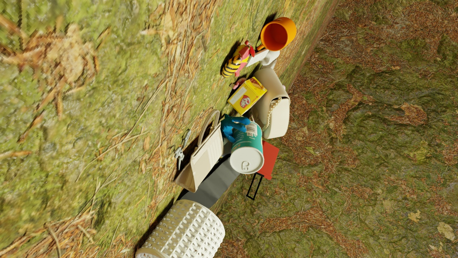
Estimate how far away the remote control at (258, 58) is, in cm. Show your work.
Opposite edges: (245, 67), (268, 50)
True span across the line of sight ≈ 8.1 cm
Span in pixels = sqrt((268 - 245)^2 + (67 - 50)^2) = 29 px
Focal length ≈ 330 px
Distance = focal length * true span / span in pixels = 330 * 8.1 / 29 = 92.2 cm
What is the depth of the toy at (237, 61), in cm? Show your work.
Opposite edges: (249, 42), (222, 76)
True span across the line of sight ≈ 9.8 cm
Span in pixels = sqrt((249 - 222)^2 + (76 - 42)^2) = 43 px
Distance = focal length * true span / span in pixels = 330 * 9.8 / 43 = 75.2 cm
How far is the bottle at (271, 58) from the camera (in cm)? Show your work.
Opposite edges: (263, 65), (277, 50)
True span across the line of sight ≈ 6.8 cm
Span in pixels = sqrt((277 - 263)^2 + (65 - 50)^2) = 21 px
Distance = focal length * true span / span in pixels = 330 * 6.8 / 21 = 106.9 cm
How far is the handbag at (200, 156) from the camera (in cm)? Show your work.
Opposite edges: (219, 111), (181, 187)
True span across the line of sight ≈ 22.0 cm
Span in pixels = sqrt((219 - 181)^2 + (187 - 111)^2) = 85 px
Distance = focal length * true span / span in pixels = 330 * 22.0 / 85 = 85.4 cm
